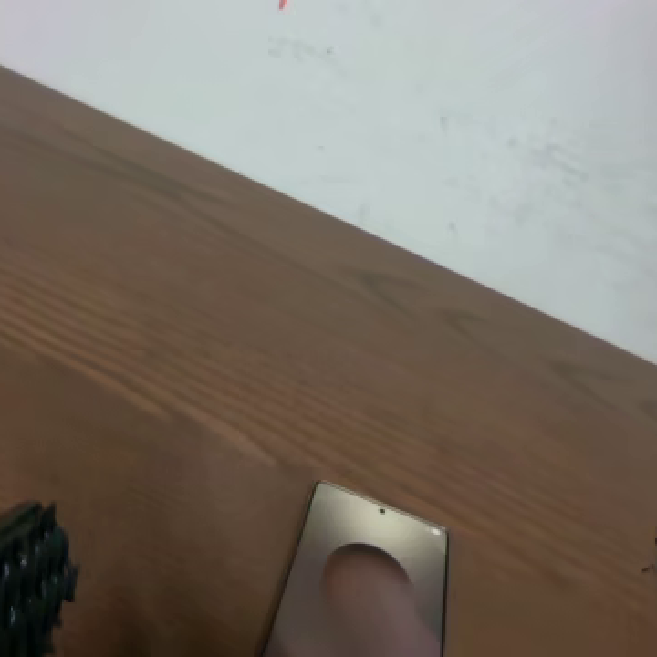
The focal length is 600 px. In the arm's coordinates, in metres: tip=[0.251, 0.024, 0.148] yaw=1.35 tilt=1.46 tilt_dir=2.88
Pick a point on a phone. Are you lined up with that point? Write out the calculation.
Phone: at (362, 601)
Where the gripper would land if lowered straight down: below the picture
Offset right in the picture: about 0.067 m
Offset up in the picture: about 0.098 m
Picture right, in the arm's axes = (cos(yaw), sin(yaw)) = (cos(1.35), sin(1.35)) = (0.219, 0.976)
Picture up, in the arm's axes = (-sin(yaw), cos(yaw)) = (-0.976, 0.219)
Move = offset right * picture right + offset up * picture up = 0.067 * (0.219, 0.976) + 0.098 * (-0.976, 0.219) = (-0.081, 0.087) m
Target = tip + move = (0.251, 0.024) + (-0.081, 0.087) = (0.170, 0.111) m
Length of the move = sqrt((-0.081)^2 + 0.087^2) = 0.119 m
Lined up (within 0.02 m)? 0.119 >= 0.02, so no
